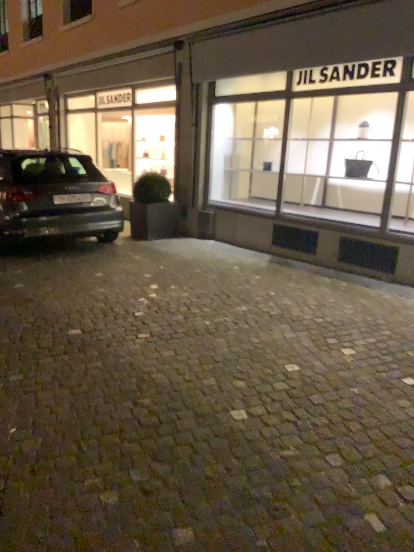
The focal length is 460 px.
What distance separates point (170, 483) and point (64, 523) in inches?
17.9

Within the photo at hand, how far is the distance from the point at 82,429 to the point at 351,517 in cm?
136

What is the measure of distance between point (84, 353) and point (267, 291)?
2066 millimetres

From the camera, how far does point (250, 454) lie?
2217 mm

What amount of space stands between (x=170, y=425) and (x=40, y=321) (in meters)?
1.89

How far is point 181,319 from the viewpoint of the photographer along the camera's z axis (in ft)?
13.0

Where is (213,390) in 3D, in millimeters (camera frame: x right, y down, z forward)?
(44, 730, 2811)

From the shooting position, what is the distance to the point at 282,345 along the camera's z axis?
11.4 feet

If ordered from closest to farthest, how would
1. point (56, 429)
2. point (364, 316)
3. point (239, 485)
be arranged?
1. point (239, 485)
2. point (56, 429)
3. point (364, 316)

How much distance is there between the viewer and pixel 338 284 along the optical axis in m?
4.91

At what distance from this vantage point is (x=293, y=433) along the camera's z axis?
239 centimetres

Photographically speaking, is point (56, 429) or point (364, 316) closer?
point (56, 429)

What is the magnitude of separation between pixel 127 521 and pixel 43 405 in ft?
3.44

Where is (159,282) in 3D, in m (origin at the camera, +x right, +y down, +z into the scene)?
(-0.50, 0.13, 4.97)

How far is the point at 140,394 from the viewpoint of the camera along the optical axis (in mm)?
2752

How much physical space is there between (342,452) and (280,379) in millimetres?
757

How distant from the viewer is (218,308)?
422 cm

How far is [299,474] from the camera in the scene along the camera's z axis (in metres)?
2.09

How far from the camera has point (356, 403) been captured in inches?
106

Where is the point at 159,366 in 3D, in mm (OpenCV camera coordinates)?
(-313, 648, 3109)

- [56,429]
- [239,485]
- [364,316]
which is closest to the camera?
[239,485]
